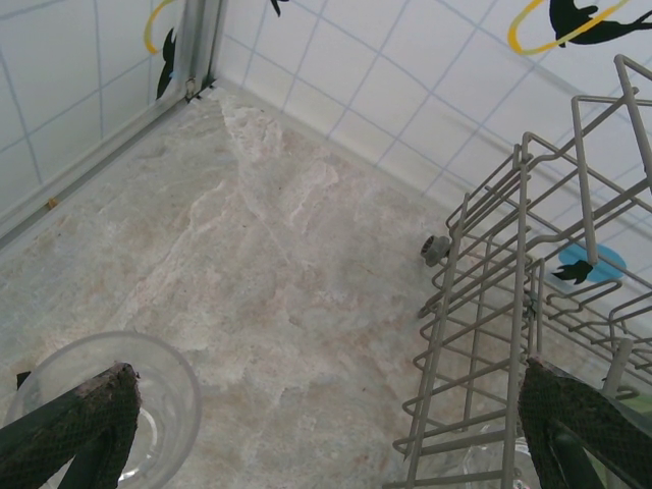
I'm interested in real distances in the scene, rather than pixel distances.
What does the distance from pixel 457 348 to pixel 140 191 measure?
34.2 cm

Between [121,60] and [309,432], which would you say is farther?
[121,60]

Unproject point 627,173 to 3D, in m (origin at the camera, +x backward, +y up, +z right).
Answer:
(-0.430, 0.079, 0.330)

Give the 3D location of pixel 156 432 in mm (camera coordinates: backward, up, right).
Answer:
(-269, -126, -114)

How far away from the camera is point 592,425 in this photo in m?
0.070

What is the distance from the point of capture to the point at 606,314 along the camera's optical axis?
540mm

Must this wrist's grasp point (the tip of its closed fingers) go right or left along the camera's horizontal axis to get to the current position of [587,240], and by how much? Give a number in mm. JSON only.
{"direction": "right", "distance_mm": 139}

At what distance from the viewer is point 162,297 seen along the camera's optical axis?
1.053ft

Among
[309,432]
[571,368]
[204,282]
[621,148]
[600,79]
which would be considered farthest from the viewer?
[571,368]

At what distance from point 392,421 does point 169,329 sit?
19.7 cm

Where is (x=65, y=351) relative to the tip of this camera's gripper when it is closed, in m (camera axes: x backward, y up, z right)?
(-0.101, -0.020, -0.130)

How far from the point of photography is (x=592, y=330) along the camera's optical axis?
1.583ft

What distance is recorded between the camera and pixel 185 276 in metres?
0.338

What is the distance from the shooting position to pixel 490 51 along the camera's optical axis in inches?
15.57

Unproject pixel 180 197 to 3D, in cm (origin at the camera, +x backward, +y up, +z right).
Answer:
(-37.9, 4.7, -13.7)

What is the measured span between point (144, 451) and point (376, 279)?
25.0 centimetres

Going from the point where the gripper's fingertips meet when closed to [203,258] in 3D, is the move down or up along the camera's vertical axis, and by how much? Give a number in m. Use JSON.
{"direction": "up", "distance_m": 0.022}

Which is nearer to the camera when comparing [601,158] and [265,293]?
[265,293]

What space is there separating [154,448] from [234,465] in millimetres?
55

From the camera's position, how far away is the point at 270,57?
1.584ft

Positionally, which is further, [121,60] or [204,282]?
[121,60]

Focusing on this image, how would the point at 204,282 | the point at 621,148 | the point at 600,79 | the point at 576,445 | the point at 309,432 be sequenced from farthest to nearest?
1. the point at 621,148
2. the point at 600,79
3. the point at 204,282
4. the point at 309,432
5. the point at 576,445

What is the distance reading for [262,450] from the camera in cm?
28.7

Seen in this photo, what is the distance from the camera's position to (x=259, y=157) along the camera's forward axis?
1.462 ft

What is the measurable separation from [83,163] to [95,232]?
0.418 feet

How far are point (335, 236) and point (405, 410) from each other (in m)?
0.181

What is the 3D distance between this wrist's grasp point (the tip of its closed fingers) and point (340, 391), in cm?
25.2
